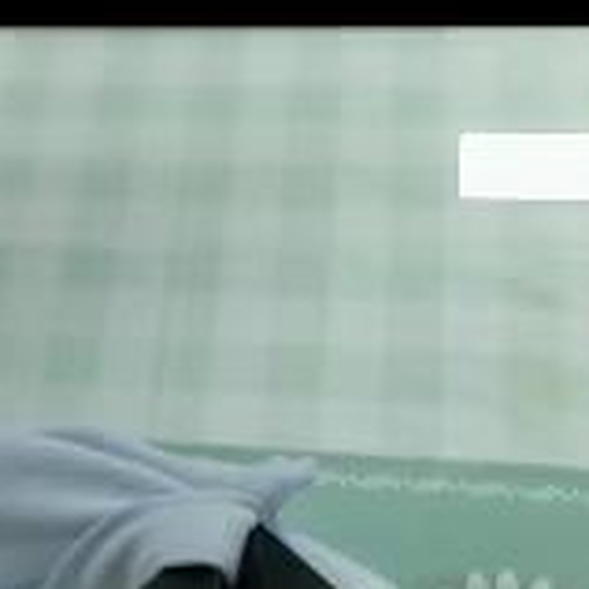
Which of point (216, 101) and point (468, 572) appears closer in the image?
point (468, 572)

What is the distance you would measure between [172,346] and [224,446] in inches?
3.30

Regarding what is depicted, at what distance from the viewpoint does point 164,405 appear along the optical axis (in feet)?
1.886

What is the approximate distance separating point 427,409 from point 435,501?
6.3 cm

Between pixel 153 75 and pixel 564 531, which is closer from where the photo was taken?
pixel 564 531

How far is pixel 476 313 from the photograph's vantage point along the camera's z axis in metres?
0.599

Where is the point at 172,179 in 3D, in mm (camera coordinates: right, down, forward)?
(-94, -88, 658)

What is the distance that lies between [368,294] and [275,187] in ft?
0.371

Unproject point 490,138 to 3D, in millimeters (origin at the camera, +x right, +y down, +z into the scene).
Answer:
(145, -115, 663)

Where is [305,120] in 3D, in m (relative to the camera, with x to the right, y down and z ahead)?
(0.008, -0.134, 0.677)

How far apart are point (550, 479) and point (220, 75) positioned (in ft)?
1.308

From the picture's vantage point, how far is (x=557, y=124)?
0.665 meters

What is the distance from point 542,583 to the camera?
51.4cm

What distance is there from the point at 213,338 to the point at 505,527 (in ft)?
0.757

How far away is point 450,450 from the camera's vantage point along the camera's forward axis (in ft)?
1.820

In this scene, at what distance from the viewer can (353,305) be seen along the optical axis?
1.984 feet

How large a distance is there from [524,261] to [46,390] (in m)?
0.347

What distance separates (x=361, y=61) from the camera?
27.58 inches

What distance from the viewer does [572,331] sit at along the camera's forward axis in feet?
1.936

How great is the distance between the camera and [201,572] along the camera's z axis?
15.8cm
